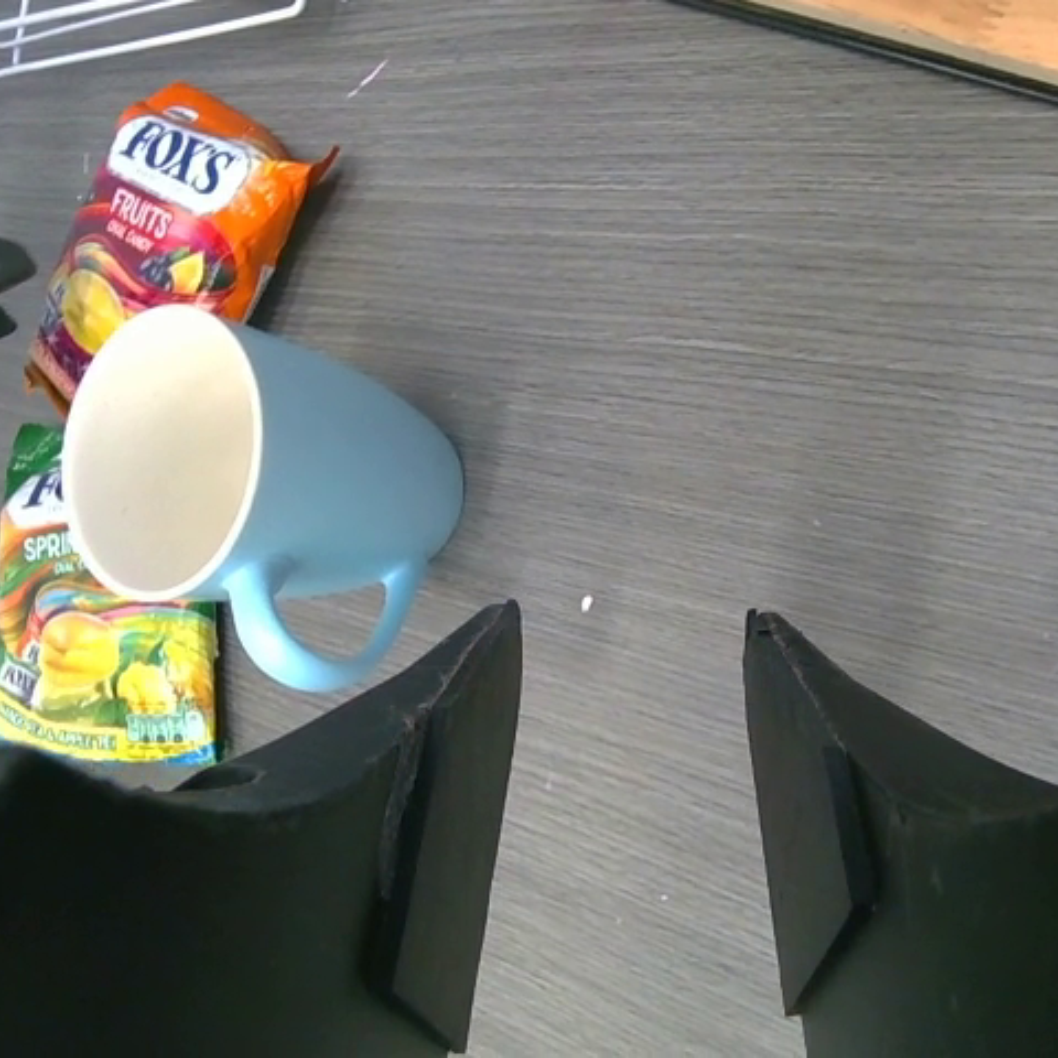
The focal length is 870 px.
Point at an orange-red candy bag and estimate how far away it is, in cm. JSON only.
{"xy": [195, 197], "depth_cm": 33.5}
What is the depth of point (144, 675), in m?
0.351
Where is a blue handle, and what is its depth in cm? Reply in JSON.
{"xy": [270, 644], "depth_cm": 22.0}
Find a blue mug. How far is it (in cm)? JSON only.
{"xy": [274, 512], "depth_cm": 22.5}
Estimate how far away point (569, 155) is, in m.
0.307
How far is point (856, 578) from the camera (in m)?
0.252
